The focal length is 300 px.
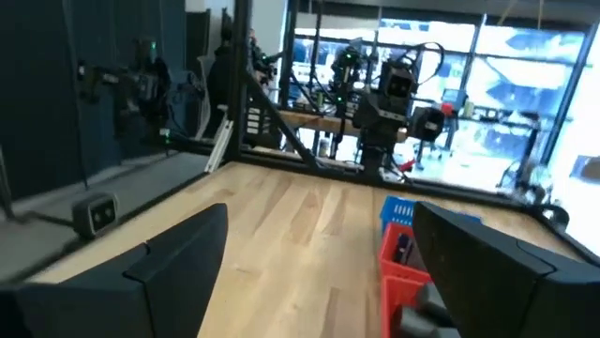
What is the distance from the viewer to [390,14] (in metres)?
3.875

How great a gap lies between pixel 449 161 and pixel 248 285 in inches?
161.14

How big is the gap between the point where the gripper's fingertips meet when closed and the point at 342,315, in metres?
0.269

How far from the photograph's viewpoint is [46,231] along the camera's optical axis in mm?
1771

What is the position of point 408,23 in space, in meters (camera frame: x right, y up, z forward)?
(1.391, 1.833, 3.858)

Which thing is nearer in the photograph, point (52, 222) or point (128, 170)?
point (52, 222)

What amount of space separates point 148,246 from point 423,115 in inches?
22.14

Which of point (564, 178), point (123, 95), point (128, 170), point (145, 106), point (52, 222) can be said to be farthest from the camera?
point (564, 178)

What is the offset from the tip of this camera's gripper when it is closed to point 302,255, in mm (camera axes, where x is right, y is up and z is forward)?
(-5, -105, 326)

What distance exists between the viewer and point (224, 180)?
0.682m

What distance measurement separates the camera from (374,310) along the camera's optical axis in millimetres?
348

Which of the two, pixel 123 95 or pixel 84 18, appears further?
pixel 84 18

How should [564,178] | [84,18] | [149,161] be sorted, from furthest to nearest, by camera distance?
[564,178] → [149,161] → [84,18]

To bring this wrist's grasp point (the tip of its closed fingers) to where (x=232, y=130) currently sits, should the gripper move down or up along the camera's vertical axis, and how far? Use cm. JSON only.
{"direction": "up", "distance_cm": 11.9}

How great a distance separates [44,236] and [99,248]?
181.0 centimetres

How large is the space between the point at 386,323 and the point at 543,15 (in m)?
4.611

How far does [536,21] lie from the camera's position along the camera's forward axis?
3.502 meters

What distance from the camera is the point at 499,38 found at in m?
3.588

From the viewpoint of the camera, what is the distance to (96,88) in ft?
2.269

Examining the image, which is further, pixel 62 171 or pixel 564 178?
pixel 564 178

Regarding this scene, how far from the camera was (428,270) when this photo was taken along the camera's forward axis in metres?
0.098

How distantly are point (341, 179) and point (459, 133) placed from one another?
145.20 inches

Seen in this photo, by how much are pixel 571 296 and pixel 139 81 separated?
0.812 meters

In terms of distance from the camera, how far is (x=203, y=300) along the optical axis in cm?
8.5

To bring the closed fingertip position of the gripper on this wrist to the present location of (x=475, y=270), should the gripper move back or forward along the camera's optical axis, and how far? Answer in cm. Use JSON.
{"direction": "back", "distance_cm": 3.3}

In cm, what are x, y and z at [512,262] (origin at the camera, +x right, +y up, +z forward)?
(4.6, -2.0, 6.5)

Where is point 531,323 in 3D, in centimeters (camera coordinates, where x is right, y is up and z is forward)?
(4.7, -3.1, 6.1)
